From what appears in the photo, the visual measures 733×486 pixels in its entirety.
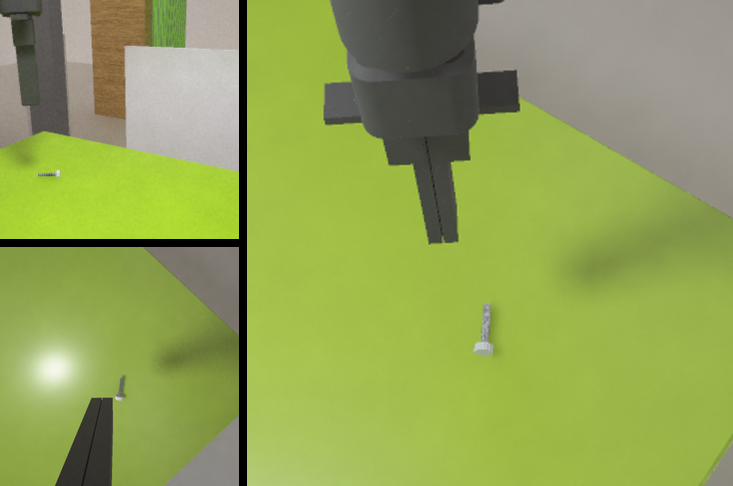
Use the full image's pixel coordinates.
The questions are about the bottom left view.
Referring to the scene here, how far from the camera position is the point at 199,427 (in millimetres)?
257

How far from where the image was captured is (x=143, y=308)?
0.231 meters

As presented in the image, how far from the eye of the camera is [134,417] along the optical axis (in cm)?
25.6

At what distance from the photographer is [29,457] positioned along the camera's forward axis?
26.9 centimetres

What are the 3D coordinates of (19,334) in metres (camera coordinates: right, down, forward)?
(-0.144, -0.046, 0.238)

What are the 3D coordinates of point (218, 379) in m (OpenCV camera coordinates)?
(0.143, 0.019, 0.245)

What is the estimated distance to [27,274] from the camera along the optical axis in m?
0.225

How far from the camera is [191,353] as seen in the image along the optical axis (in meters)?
0.240

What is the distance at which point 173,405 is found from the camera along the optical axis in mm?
252

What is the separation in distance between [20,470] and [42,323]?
9.60 inches

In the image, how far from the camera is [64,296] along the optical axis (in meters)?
0.229

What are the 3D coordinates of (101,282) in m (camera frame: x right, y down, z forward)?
(-0.025, -0.114, 0.226)

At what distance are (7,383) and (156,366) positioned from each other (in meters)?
0.226

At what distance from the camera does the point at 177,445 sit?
0.262 meters

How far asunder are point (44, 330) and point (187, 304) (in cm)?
20.2
